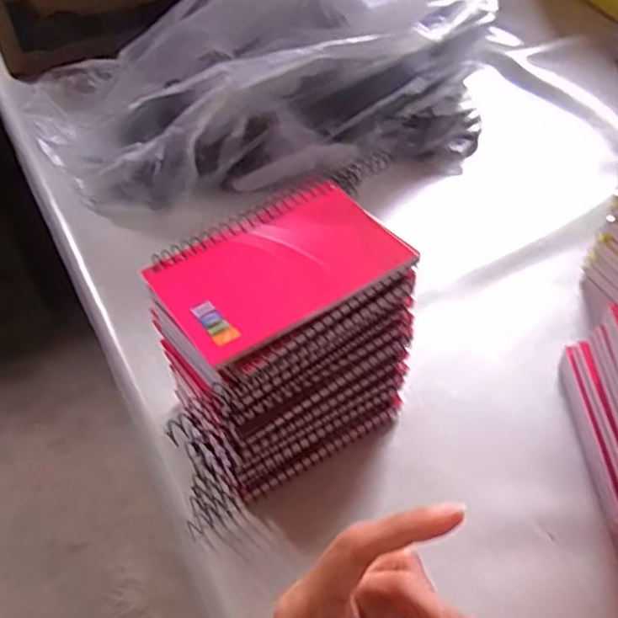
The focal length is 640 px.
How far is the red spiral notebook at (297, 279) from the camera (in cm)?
35.9
